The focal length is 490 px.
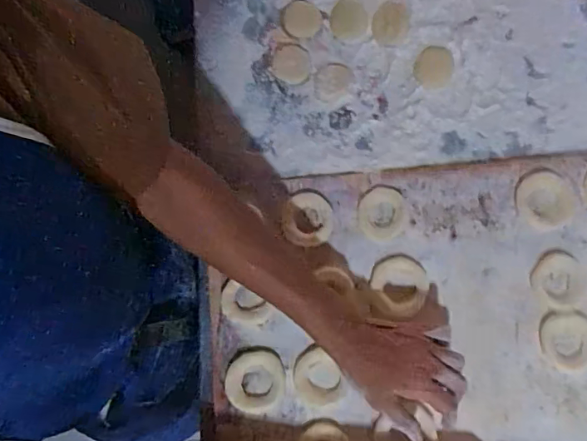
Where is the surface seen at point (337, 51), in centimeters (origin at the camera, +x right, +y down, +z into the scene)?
(5.7, -21.7, 62.2)

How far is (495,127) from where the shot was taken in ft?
1.935

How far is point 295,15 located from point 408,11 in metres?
0.145

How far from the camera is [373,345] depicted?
455 mm

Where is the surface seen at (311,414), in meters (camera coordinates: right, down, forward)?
(0.019, 0.207, 0.517)

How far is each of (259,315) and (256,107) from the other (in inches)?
10.22

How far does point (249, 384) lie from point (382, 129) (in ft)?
1.108

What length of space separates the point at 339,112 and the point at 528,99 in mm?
235

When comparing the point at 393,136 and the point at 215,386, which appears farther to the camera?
the point at 393,136

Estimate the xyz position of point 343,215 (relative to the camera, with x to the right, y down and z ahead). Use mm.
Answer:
(59, -5, 566)

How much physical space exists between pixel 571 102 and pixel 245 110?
40.5 cm

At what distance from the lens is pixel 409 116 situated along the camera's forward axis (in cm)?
59.4

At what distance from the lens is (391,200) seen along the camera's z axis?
1.863ft

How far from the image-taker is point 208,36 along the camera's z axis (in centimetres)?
64.3

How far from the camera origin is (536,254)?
54.5 cm

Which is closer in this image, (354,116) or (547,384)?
(547,384)

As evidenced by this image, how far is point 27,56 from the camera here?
446 millimetres

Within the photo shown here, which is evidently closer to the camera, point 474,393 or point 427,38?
point 474,393

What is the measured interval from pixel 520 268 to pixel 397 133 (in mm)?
213

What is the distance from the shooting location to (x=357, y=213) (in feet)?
1.858

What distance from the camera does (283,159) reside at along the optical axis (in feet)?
1.949
